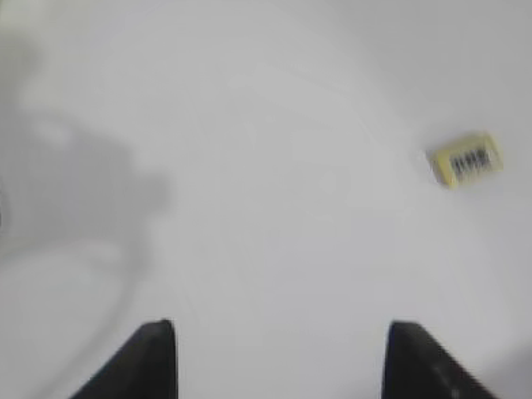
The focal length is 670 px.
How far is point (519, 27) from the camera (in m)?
0.377
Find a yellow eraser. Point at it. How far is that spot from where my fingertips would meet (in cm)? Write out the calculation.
Where the fingertips would meet: pixel (277, 366), depth: about 12.0 cm
Yellow eraser: pixel (471, 157), depth: about 36.4 cm
Ahead = object depth - fingertip depth = 36.4 - 12.0 = 24.4 cm
Right of the fingertips: about 11.0 cm
Down from the fingertips: about -5.0 cm
Total distance = sqrt(ahead^2 + right^2 + down^2) = sqrt(24.4^2 + 11.0^2 + (-5.0)^2) = 27.2 cm
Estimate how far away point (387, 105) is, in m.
0.376
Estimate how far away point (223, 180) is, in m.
0.375
